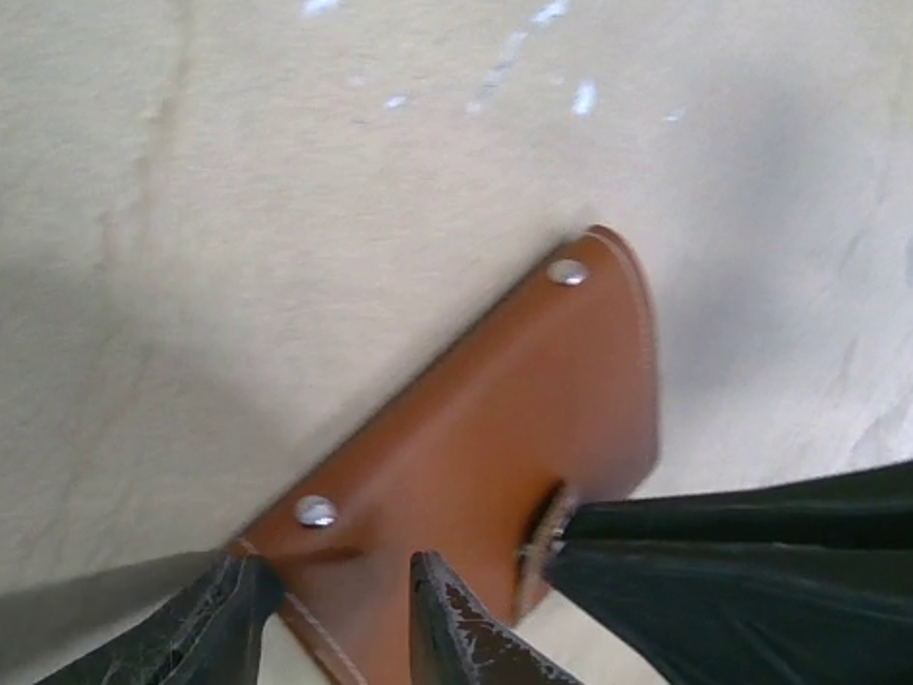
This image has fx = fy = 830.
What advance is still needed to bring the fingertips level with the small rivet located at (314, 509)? 1.2 cm
